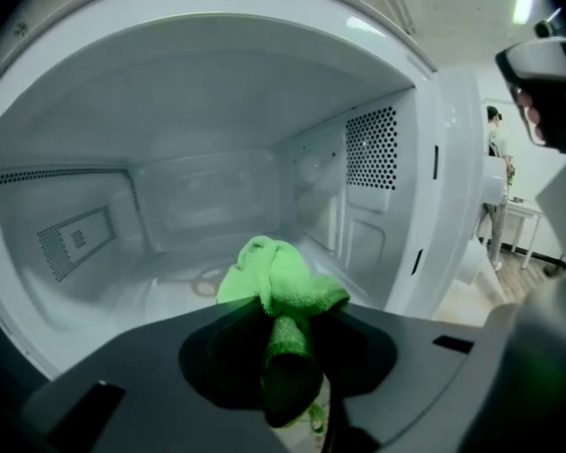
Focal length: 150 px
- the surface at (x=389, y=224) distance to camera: 10 centimetres.
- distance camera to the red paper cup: Can't see any red paper cup.
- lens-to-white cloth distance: No white cloth in view.
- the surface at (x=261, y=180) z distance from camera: 30 centimetres.
